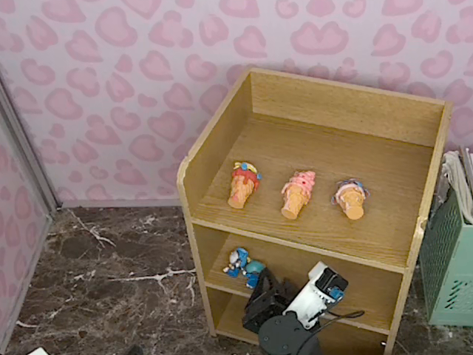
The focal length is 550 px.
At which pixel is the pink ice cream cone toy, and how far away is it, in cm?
(295, 193), 75.7 cm
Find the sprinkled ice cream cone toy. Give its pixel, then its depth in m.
(246, 179), 0.772 m
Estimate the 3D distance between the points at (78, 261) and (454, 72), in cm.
83.3
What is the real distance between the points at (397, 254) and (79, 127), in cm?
73.7
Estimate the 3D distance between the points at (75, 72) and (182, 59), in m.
0.205
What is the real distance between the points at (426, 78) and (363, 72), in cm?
12.2
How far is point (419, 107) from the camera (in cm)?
81.5
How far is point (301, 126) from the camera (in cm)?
90.2
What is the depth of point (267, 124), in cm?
90.5
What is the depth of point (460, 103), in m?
1.089
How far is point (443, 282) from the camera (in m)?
0.933
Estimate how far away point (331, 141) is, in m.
0.877
